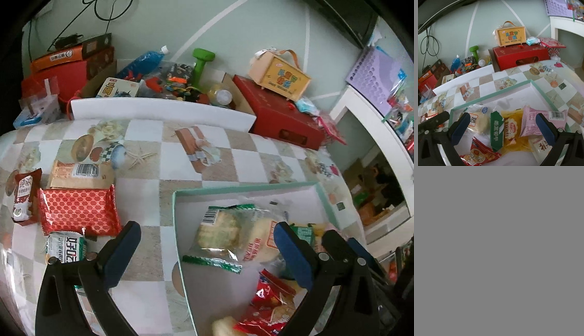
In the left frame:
Question: depth of the green dumbbell seen at x=202, y=65
Report lengths in millimeters.
Answer: 431 millimetres

Question: What is the direct line distance between the yellow carry case seen at x=282, y=75 and the green dumbbell seen at x=202, y=65? Report lengths in millimeters.
Answer: 281 millimetres

Question: Range to the spot at x=220, y=164? Report lengths in millimeters.
Answer: 261 millimetres

Question: What is the distance between the camera and the shallow teal-rimmed white box seen at x=243, y=188? Report lengths in millimeters.
Answer: 217 millimetres

Question: Can you tell if the spot at x=151, y=129 is more than 100 millimetres away from the camera? (yes/no)
Answer: yes

Question: I'd like to know the distance between the spot at x=151, y=129 and the spot at x=299, y=261. Report lengths in millimeters.
Answer: 271 millimetres

Question: Let me know whether the red patterned pack seen at x=77, y=210 is farther from the camera than 300 millimetres. (yes/no)
Answer: no

Question: The brown pack seen at x=77, y=176 — depth? Report lengths in millimeters.
Answer: 144 millimetres

